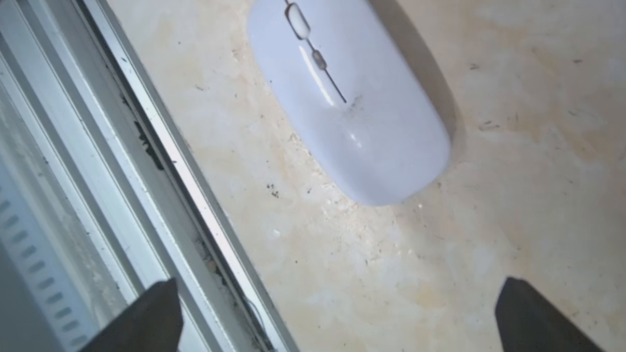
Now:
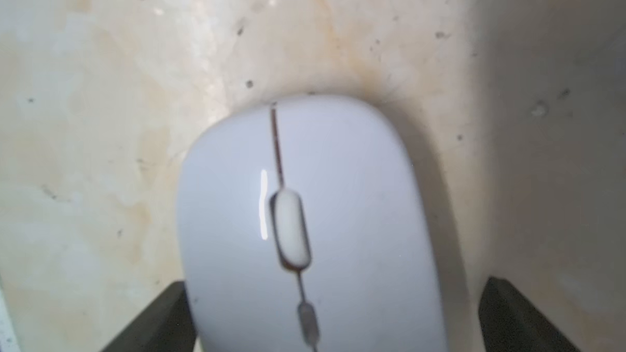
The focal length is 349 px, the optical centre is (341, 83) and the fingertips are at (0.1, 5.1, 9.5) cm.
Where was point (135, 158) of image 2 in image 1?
[231, 50]
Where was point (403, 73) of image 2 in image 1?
out of view
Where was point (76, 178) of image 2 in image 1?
[208, 74]
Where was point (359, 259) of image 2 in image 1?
[335, 22]
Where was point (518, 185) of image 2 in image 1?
out of view
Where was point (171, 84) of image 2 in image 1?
[234, 2]
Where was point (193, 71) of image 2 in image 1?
out of view
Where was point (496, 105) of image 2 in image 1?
out of view
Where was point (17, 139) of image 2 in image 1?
[178, 66]
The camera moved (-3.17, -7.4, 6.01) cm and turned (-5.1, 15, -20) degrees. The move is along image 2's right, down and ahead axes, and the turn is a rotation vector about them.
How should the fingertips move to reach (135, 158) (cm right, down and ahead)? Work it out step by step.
Match in image 1: (231, 50)
Lens distortion: small
Without the rotation = (231, 50) rotated by (5.1, -15, 20) degrees = (145, -46)
Parallax in y = -46 - 158 = -204 px
Pixels from centre = -46 - 83 = -129 px
Depth = (focal length * move down - pixels from centre * move ahead) / parallax = (349 * (-7.4) - (-129) * 6.01) / (-204) = (-2582.6 - (-775.29)) / (-204) = -1807.31 / (-204) = 8.9 cm
Right of the camera = (x - centre x) * depth / focal length = (135 - 341) * 8.9 / 349 = -5.3 cm
Down from the camera = (y - centre y) * depth / focal length = (158 - 83) * 8.9 / 349 = 1.9 cm
From the fingertips = (right, down, depth) - fingertips = (-5.3, 1.9, 8.9) - (0.1, 5.1, 9.5) = (-5.4, -3.2, -0.6) cm
If I closed now, would that point be between the fingertips? no
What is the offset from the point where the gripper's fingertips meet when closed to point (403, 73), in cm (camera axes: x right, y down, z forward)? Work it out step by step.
Match in image 1: out of view, so can't triangulate
Estimated depth ≈ 8.5 cm
Right of the camera = (x - centre x) * depth / focal length = (403 - 341) * 8.5 / 349 = 1.5 cm
Down from the camera = (y - centre y) * depth / focal length = (73 - 83) * 8.5 / 349 = -0.2 cm
From the fingertips = (right, down, depth) - fingertips = (1.5, -0.2, 8.5) - (0.1, 5.1, 9.5) = (1.4, -5.3, -1.0) cm
If I closed now, would that point be between the fingertips? no
